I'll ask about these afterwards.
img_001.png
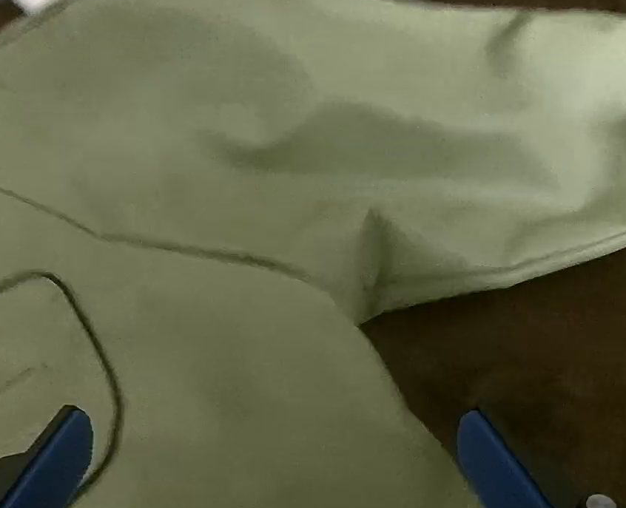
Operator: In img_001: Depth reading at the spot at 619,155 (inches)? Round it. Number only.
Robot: 8
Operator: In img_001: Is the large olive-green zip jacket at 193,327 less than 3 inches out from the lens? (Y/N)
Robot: N
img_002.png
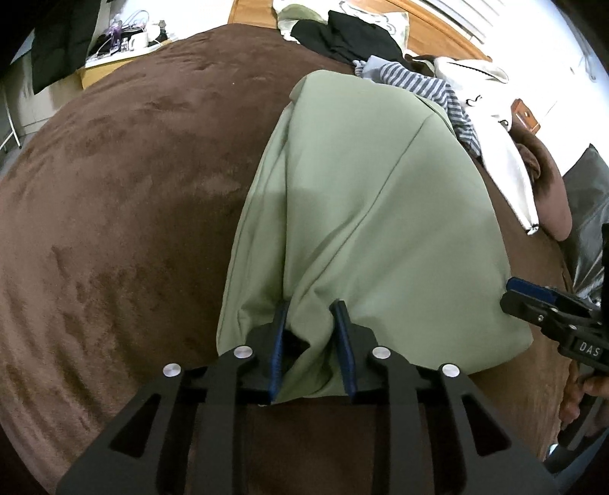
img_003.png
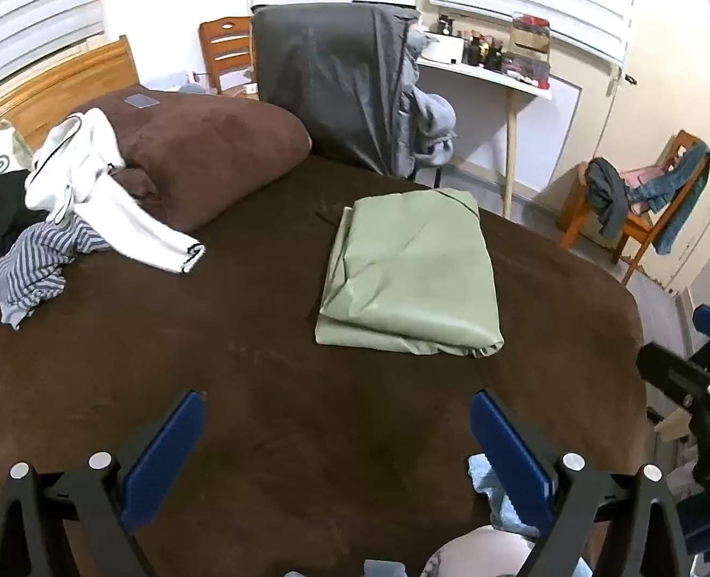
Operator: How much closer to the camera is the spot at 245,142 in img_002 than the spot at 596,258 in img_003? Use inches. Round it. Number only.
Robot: 47
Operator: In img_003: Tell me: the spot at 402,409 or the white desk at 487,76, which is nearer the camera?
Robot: spot at 402,409
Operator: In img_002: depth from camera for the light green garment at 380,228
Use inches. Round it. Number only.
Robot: 5
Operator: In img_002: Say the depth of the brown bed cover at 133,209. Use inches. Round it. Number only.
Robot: 5
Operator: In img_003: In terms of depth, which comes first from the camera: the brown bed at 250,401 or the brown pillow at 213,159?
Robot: brown bed
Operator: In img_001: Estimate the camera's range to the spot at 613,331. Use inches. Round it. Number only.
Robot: 7
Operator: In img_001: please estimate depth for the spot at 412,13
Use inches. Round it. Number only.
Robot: 9
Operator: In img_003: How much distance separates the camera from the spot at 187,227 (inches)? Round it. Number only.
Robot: 23
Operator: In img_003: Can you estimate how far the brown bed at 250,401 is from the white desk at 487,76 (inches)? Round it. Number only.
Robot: 50
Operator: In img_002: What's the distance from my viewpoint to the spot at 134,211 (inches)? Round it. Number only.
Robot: 5
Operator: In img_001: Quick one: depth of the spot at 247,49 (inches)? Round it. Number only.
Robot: 7
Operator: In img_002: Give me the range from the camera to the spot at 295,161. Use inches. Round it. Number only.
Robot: 5
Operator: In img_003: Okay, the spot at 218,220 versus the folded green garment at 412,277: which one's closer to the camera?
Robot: folded green garment at 412,277
